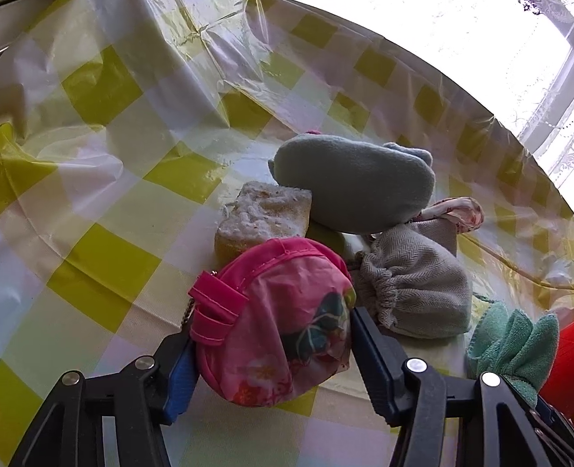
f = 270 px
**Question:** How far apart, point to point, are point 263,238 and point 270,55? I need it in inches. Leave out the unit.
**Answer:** 11.9

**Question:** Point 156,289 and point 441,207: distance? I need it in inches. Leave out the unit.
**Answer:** 8.8

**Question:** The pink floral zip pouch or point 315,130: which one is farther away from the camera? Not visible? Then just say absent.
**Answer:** point 315,130

